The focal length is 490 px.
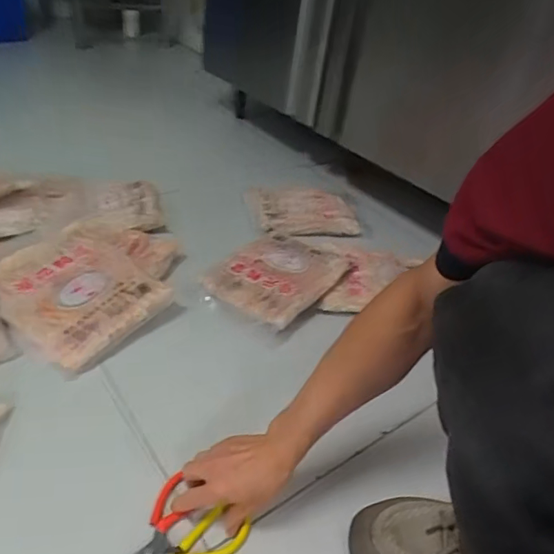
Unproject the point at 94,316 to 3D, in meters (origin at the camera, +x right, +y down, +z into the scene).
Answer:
(-0.292, 0.064, 0.780)

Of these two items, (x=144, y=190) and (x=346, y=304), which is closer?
(x=346, y=304)

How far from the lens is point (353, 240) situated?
1.17 metres

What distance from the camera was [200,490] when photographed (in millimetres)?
548

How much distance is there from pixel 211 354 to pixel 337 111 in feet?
2.93

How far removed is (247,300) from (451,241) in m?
0.60

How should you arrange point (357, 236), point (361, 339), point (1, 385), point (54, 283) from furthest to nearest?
point (357, 236) > point (54, 283) > point (1, 385) > point (361, 339)

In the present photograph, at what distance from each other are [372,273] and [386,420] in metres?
0.36

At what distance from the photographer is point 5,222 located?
3.098 ft

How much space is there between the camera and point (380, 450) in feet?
2.31

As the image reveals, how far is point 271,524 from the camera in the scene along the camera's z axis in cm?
58.4

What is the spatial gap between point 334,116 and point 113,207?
2.328 feet

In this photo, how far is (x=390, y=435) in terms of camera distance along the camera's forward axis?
729 mm

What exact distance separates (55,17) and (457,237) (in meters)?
2.06

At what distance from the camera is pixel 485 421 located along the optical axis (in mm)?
307

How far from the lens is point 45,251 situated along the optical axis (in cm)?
84.1

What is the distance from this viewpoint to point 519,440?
0.971 feet

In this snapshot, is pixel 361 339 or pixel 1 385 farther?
pixel 1 385

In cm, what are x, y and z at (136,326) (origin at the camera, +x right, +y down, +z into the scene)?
(-22.6, 7.9, 77.9)

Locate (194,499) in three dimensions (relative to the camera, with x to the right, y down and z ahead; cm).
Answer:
(-9.3, 25.2, 55.0)

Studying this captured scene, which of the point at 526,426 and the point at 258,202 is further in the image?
the point at 258,202

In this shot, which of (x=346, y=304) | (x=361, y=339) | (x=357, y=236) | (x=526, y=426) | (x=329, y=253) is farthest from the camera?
(x=357, y=236)

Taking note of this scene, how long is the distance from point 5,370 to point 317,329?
19.67 inches
